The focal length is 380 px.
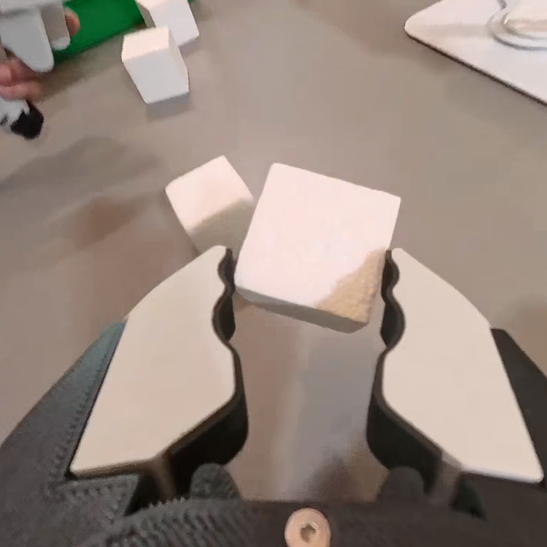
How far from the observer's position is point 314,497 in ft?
0.62

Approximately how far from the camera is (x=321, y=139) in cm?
33.3

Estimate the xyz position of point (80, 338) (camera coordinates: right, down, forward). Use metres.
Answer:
(-0.131, 0.045, 0.279)

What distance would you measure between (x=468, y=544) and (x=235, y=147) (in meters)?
0.35

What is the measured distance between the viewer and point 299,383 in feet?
0.72

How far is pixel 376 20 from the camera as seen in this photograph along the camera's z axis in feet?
1.38

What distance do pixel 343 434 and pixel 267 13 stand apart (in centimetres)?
51.2

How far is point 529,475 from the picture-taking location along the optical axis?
58 millimetres

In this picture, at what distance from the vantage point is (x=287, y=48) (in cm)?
43.2

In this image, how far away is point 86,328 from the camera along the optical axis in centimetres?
28.2

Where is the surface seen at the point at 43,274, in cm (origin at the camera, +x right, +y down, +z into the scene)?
(-17.9, 0.1, 32.2)

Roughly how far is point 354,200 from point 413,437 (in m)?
0.09

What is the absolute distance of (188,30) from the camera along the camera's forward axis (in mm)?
481

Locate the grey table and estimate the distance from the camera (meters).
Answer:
(493, 212), 0.248 meters
